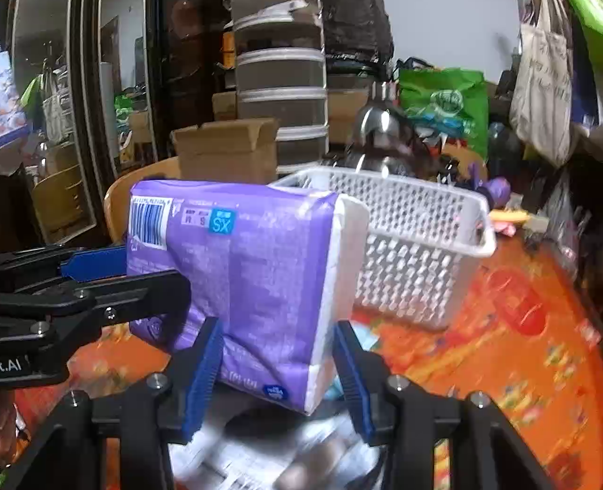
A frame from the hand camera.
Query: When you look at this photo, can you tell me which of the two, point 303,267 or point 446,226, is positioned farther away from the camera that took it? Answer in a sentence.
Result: Of the two, point 303,267 and point 446,226, the farther is point 446,226.
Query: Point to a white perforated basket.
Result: 416,252
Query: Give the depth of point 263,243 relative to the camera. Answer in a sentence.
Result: The photo places point 263,243 at a depth of 0.103 meters.
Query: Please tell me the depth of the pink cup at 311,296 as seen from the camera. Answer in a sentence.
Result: The camera can't see the pink cup from here.
